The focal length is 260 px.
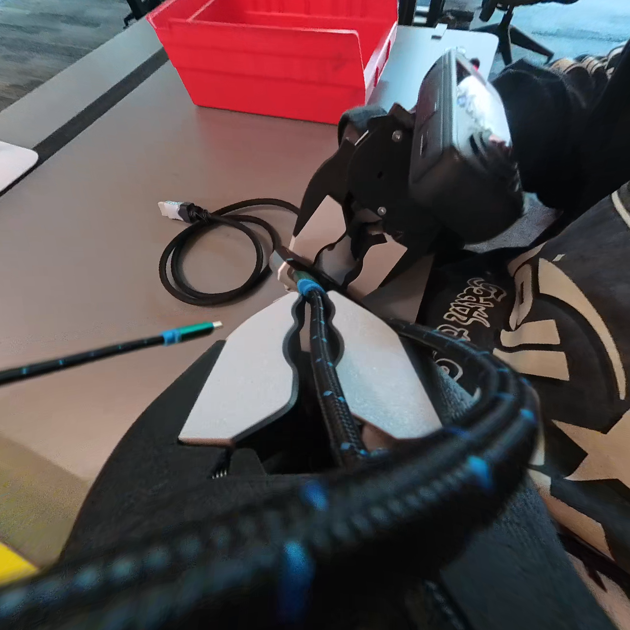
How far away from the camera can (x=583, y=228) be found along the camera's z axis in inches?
7.51

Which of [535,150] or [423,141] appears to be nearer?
[423,141]

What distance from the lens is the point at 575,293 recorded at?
169 millimetres

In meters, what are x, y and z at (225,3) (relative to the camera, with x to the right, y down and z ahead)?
(-0.150, -0.519, 0.441)

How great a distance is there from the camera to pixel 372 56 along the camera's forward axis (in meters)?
0.36

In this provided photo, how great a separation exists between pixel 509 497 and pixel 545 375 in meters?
0.16

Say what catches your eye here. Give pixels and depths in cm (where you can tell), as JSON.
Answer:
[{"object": "grey table", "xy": [102, 238], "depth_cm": 31.7}, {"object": "black cable coil", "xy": [211, 255]}, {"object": "black-and-blue braided cable", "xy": [327, 368]}, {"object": "red bin", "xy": [272, 58], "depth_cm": 33.1}]

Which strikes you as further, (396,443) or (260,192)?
(260,192)

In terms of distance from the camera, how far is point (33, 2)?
2.76 m

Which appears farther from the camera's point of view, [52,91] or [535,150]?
[52,91]

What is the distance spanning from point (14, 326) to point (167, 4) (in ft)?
1.48

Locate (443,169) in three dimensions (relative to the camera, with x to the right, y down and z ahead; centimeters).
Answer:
(4.5, -5.1, 9.2)

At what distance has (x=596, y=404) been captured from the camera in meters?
0.14

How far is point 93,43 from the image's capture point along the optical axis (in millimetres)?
2252

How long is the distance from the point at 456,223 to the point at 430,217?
0.08 m

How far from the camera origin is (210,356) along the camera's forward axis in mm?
87

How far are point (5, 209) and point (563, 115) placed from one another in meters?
0.65

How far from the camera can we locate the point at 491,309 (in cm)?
24.7
